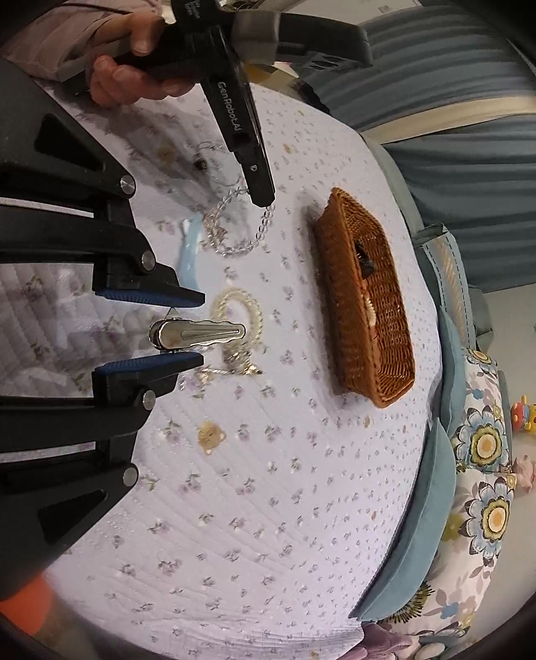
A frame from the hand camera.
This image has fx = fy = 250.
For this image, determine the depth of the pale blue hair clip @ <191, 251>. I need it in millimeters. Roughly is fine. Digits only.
180
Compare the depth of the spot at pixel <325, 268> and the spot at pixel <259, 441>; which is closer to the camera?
spot at pixel <259, 441>
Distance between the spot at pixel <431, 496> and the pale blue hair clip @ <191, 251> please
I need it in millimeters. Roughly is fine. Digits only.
763
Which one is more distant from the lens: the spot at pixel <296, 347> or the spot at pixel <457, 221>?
spot at pixel <457, 221>
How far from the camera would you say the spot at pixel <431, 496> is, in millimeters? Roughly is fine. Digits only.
446
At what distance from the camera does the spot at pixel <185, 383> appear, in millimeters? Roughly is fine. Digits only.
161
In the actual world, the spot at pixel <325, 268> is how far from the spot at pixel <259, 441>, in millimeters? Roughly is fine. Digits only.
234
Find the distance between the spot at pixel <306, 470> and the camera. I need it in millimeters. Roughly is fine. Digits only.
231
